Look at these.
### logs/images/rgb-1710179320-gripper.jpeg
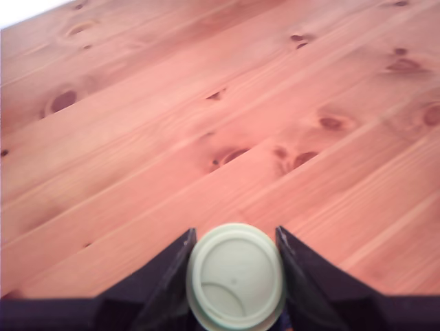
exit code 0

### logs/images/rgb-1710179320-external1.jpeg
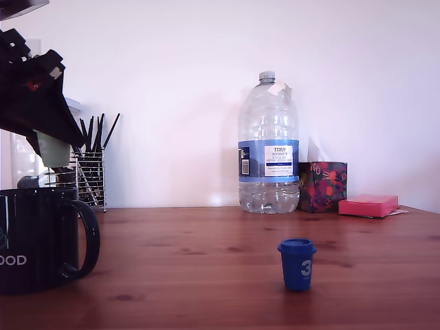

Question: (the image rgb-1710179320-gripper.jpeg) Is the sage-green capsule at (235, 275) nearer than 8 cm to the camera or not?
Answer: nope

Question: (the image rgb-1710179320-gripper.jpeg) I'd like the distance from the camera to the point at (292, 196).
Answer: The estimated depth of the point at (292, 196) from the camera is 29.9 cm.

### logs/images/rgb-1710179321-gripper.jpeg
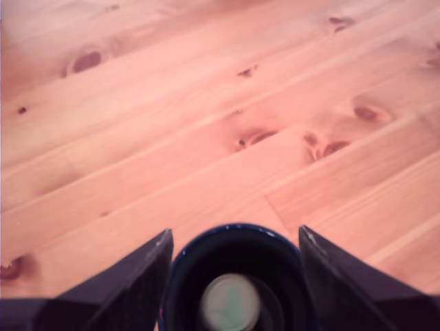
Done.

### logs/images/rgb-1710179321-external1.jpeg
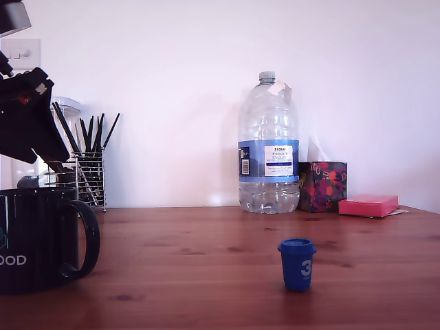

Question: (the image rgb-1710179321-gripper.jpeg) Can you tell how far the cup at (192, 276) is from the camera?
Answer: The range from the camera to the cup at (192, 276) is 18.6 cm.

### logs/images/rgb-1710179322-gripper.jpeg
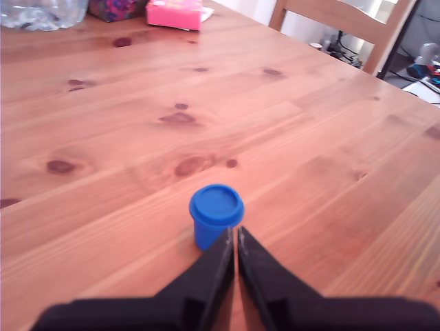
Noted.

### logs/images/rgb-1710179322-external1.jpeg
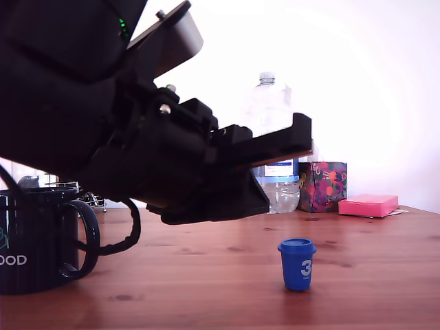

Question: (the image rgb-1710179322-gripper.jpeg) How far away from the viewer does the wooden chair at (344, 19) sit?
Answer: The distance between the lens and the wooden chair at (344, 19) is 74.4 cm.

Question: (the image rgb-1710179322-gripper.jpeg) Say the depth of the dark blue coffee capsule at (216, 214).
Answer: From the lens, the dark blue coffee capsule at (216, 214) is about 19.5 cm away.

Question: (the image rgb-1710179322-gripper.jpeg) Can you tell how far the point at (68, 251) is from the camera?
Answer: Seen from the camera, the point at (68, 251) lies at a depth of 20.8 cm.

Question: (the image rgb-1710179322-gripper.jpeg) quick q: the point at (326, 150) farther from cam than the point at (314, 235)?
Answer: yep

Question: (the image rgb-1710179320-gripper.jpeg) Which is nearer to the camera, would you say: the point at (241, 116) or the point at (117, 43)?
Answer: In the comparison between the point at (241, 116) and the point at (117, 43), the closer to the camera is the point at (241, 116).

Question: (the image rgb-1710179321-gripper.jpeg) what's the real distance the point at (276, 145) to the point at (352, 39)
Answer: The straight-line distance between the point at (276, 145) and the point at (352, 39) is 18.7 cm.

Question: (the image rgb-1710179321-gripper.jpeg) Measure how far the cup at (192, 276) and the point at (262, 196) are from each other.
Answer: The estimated distance from the point at (262, 196) to the cup at (192, 276) is 12.0 cm.

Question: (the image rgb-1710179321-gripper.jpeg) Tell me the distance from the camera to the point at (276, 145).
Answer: The point at (276, 145) appears at a camera distance of 31.3 cm.

